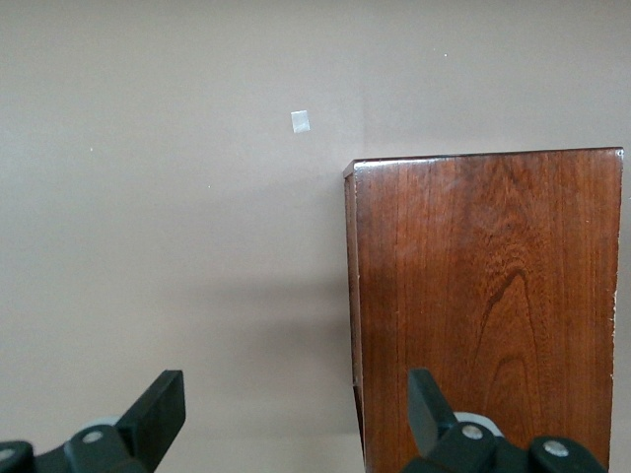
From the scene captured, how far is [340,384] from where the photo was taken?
0.609 m

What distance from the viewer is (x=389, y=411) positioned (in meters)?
0.392

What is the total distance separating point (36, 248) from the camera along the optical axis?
584 mm

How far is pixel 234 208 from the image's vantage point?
57.5 centimetres

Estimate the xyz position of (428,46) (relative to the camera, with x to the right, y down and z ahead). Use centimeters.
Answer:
(15.8, -27.9, 54.6)

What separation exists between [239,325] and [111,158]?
317 millimetres

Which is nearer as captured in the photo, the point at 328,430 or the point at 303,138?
the point at 303,138

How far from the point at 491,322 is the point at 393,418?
14.0cm

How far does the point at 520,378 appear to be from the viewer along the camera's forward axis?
38.8cm

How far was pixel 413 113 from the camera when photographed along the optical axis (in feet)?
1.829

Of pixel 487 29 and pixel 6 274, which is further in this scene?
pixel 6 274

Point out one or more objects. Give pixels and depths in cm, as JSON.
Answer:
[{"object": "wooden box", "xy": [493, 296], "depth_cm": 37.7}]

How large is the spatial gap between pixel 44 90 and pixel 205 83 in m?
0.237

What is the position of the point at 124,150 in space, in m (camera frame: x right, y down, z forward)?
(-0.289, -0.135, 0.565)

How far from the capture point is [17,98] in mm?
557

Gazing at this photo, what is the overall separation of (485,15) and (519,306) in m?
0.422

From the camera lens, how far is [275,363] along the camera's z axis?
0.604 m
